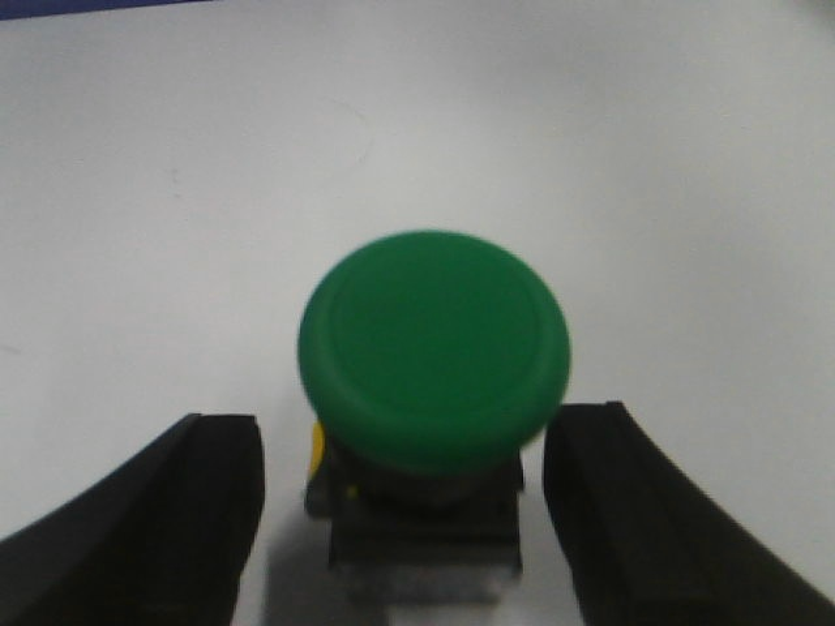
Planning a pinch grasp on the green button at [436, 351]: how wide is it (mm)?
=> 38 millimeters
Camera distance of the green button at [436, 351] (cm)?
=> 8.8 centimeters
